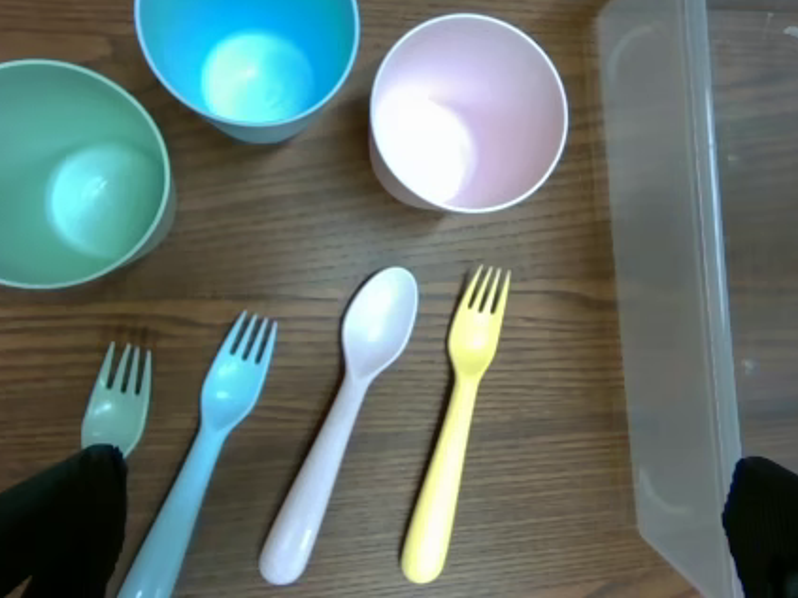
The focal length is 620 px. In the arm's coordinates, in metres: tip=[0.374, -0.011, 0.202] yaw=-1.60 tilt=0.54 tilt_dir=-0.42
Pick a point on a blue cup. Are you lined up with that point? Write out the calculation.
Blue cup: pixel (246, 2)
Going straight down, the gripper lands at: (332, 343)
Offset right in the image ≈ -0.041 m
Offset up in the image ≈ 0.151 m
Image right, in the arm's axes = (cos(yaw), sin(yaw)) = (cos(-1.60), sin(-1.60)) = (-0.029, -1.000)
Image up, in the arm's axes = (-sin(yaw), cos(yaw)) = (1.000, -0.029)
Move = offset right × image right + offset up × image up = -0.041 × (-0.029, -1.000) + 0.151 × (1.000, -0.029) = (0.152, 0.037) m
Goal = tip + move = (0.374, -0.011) + (0.152, 0.037) = (0.526, 0.026) m
Distance to move = √(0.152² + 0.037²) = 0.156 m
Lined up (within 0.02 m)? 0.156 ≥ 0.02, so no
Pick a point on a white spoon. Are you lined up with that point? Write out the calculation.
White spoon: pixel (380, 317)
Going straight down, the gripper lands at: (332, 343)
Offset right in the image ≈ 0.023 m
Offset up in the image ≈ 0.013 m
Image right, in the arm's axes = (cos(yaw), sin(yaw)) = (cos(-1.60), sin(-1.60)) = (-0.029, -1.000)
Image up, in the arm's axes = (-sin(yaw), cos(yaw)) = (1.000, -0.029)
Move = offset right × image right + offset up × image up = 0.023 × (-0.029, -1.000) + 0.013 × (1.000, -0.029) = (0.012, -0.023) m
Goal = tip + move = (0.374, -0.011) + (0.012, -0.023) = (0.386, -0.034) m
Distance to move = √(0.012² + (-0.023)²) = 0.026 m
Lined up (within 0.02 m)? 0.026 ≥ 0.02, so no
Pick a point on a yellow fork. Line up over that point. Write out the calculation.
Yellow fork: pixel (485, 299)
Going straight down, the gripper lands at: (332, 343)
Offset right in the image ≈ 0.077 m
Offset up in the image ≈ 0.022 m
Image right, in the arm's axes = (cos(yaw), sin(yaw)) = (cos(-1.60), sin(-1.60)) = (-0.029, -1.000)
Image up, in the arm's axes = (-sin(yaw), cos(yaw)) = (1.000, -0.029)
Move = offset right × image right + offset up × image up = 0.077 × (-0.029, -1.000) + 0.022 × (1.000, -0.029) = (0.020, -0.078) m
Goal = tip + move = (0.374, -0.011) + (0.020, -0.078) = (0.394, -0.089) m
Distance to move = √(0.020² + (-0.078)²) = 0.081 m
Lined up already (within 0.02 m)? 0.081 ≥ 0.02, so no
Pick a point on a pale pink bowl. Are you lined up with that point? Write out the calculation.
Pale pink bowl: pixel (468, 100)
Going straight down, the gripper lands at: (332, 343)
Offset right in the image ≈ 0.060 m
Offset up in the image ≈ 0.116 m
Image right, in the arm's axes = (cos(yaw), sin(yaw)) = (cos(-1.60), sin(-1.60)) = (-0.029, -1.000)
Image up, in the arm's axes = (-sin(yaw), cos(yaw)) = (1.000, -0.029)
Move = offset right × image right + offset up × image up = 0.060 × (-0.029, -1.000) + 0.116 × (1.000, -0.029) = (0.114, -0.063) m
Goal = tip + move = (0.374, -0.011) + (0.114, -0.063) = (0.488, -0.074) m
Distance to move = √(0.114² + (-0.063)²) = 0.130 m
Lined up (within 0.02 m)? 0.130 ≥ 0.02, so no
